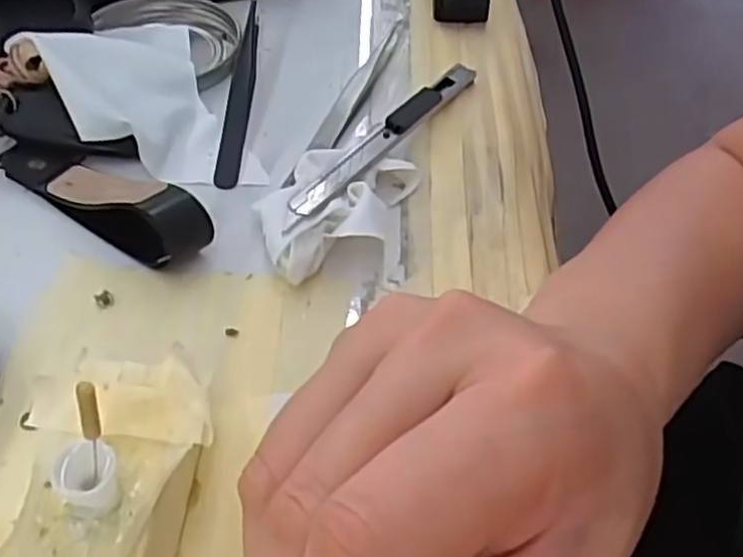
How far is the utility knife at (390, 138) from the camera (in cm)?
31.5
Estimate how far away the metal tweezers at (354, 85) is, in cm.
35.7
